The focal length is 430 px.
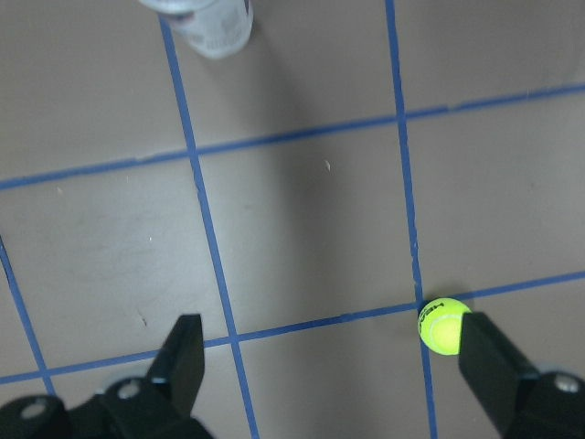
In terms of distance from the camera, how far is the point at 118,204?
18.97 inches

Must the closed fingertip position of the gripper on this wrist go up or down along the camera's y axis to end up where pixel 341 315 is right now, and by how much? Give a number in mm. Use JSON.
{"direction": "down", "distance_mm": 82}

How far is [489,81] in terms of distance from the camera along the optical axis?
1.578 feet

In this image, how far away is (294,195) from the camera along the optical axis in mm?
494

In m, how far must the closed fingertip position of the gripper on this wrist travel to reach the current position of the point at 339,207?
0.347

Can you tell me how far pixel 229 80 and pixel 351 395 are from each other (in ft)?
1.371

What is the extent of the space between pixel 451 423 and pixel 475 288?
0.648 feet

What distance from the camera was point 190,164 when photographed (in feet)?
1.567

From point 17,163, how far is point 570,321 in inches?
27.43

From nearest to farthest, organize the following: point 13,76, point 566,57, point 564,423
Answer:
point 564,423 < point 13,76 < point 566,57

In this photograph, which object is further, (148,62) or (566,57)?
(566,57)

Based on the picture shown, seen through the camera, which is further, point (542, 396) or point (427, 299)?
point (427, 299)

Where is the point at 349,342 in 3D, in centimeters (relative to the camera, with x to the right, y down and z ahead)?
(6.3, 15.8, 54.2)

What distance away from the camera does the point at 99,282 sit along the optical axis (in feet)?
1.643

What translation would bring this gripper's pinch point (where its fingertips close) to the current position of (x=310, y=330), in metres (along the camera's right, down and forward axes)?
(0.002, 0.102, 0.375)

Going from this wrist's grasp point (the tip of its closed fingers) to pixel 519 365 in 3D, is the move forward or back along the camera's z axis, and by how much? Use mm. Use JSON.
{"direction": "back", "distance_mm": 51}

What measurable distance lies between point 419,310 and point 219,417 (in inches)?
11.45

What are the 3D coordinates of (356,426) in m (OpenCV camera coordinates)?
(0.075, 0.279, 0.571)

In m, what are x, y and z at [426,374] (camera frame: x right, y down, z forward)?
(0.166, 0.205, 0.560)

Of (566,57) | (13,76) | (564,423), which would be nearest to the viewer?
(564,423)

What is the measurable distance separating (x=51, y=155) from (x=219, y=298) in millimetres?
246

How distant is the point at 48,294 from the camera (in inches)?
19.68

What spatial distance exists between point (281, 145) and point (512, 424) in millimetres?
421

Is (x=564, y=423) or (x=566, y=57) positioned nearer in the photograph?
(x=564, y=423)

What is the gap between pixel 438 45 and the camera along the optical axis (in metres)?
0.468

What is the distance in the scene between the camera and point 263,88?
0.465 metres

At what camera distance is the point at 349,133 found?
48.3 cm
